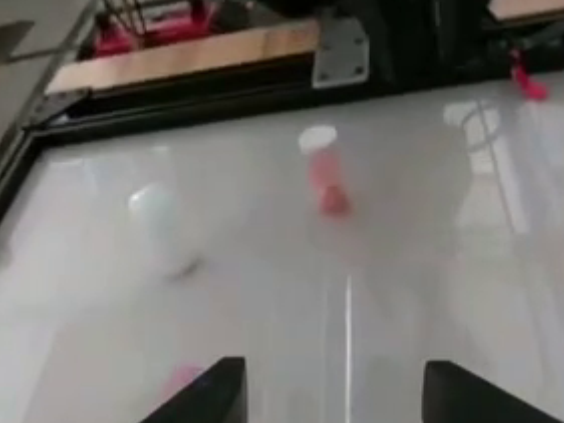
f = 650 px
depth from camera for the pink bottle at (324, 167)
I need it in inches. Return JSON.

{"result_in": 17.9}

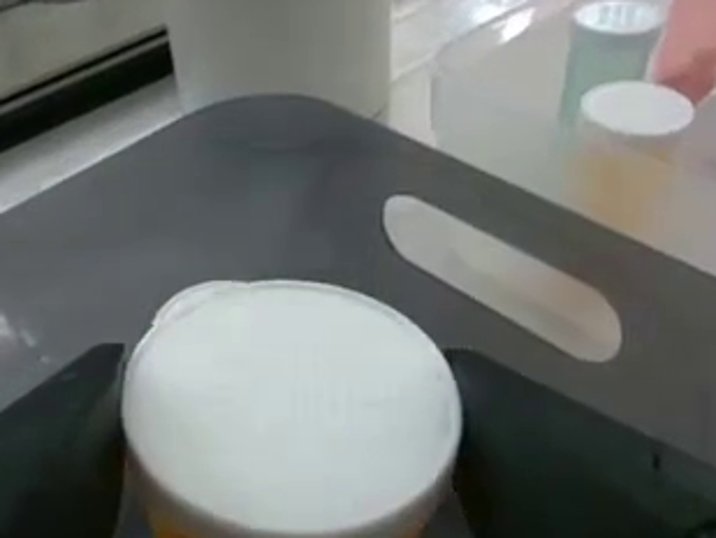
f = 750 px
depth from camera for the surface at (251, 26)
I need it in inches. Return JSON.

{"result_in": 10.5}

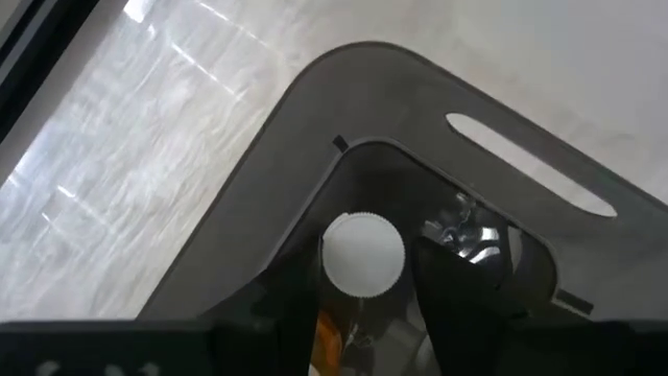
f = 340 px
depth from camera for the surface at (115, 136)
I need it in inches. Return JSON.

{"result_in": 7.3}

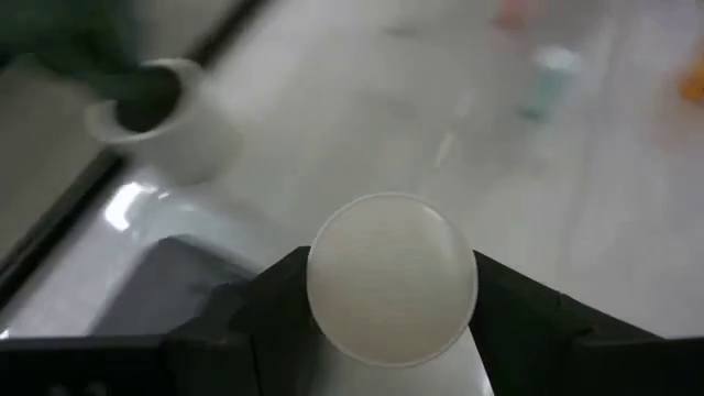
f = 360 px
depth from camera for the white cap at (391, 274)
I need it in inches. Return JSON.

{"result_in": 3.5}

